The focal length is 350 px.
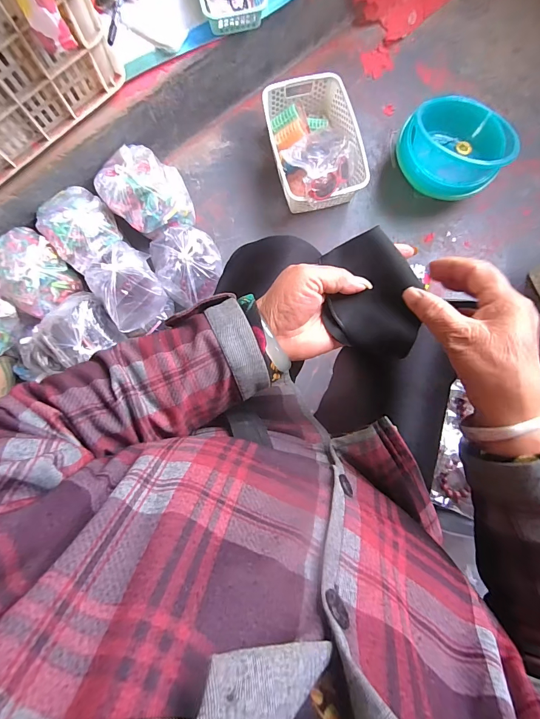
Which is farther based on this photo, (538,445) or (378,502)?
(378,502)

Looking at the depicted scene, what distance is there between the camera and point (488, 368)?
9.63 inches

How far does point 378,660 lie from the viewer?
0.176 metres

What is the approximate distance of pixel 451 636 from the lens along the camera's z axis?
219 millimetres

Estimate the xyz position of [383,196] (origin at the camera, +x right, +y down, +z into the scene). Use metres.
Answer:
(0.292, -0.428, 0.886)

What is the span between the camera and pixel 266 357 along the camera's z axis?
0.295m

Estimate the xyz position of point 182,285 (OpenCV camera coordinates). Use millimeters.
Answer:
(-195, -168, 754)

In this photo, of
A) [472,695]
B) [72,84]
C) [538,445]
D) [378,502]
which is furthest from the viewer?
[72,84]

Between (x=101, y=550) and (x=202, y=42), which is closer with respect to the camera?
(x=101, y=550)

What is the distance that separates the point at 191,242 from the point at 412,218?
22.08 inches

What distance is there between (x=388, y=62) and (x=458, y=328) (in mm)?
1031

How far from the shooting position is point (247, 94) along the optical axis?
0.857 metres

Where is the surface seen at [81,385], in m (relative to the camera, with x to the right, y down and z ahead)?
(-0.149, 0.019, 0.269)

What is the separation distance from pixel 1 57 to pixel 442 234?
3.053 ft

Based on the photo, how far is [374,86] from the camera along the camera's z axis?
88.9 centimetres

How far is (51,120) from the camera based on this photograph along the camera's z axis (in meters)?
0.606

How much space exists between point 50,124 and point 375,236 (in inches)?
27.11

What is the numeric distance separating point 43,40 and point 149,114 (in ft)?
0.820

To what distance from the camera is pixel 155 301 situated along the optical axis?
0.682 meters

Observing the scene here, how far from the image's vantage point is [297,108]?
0.800m

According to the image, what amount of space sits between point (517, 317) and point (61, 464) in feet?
1.041

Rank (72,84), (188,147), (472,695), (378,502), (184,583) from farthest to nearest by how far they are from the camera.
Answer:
(188,147) → (72,84) → (378,502) → (472,695) → (184,583)

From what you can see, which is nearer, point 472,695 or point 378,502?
point 472,695
